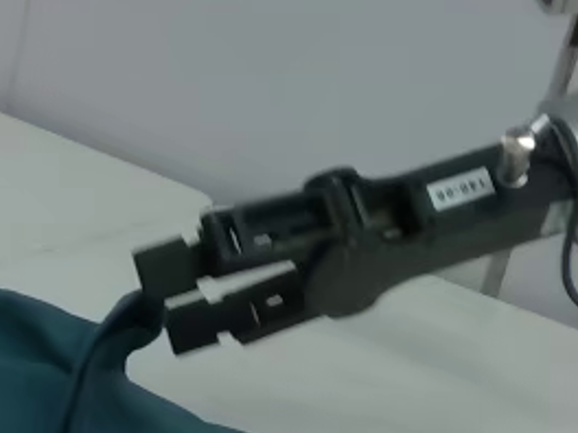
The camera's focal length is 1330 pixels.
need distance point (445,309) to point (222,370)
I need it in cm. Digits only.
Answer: 23
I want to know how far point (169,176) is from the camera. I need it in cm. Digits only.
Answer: 94
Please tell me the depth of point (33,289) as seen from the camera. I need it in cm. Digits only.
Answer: 65
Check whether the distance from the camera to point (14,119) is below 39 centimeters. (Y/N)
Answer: N
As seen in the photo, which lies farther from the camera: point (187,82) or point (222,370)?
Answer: point (187,82)
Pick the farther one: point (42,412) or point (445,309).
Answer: point (445,309)
